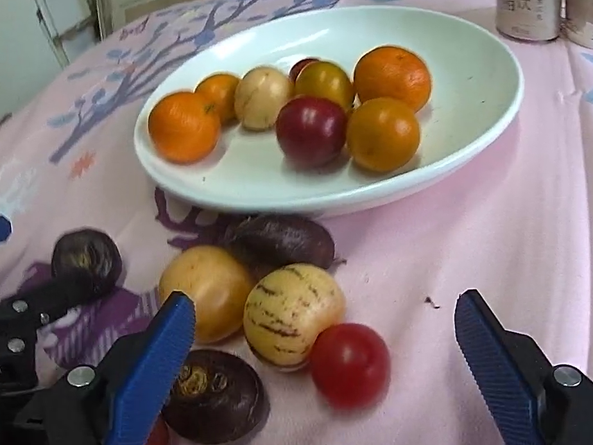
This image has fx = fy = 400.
Q: Can you estimate how wide the dark purple round fruit near (311, 126) actually is? Tell me briefly.
A: About 3.7 cm.
Q: I'm trying to tell which is farther from the camera, the white plate or the red tomato near (350, 363). Tell me briefly.
A: It's the white plate.
Q: how far away is the dark purple round fruit near (311, 126) from the red tomato near (350, 363)
Tell me briefly.
A: 11.8 cm
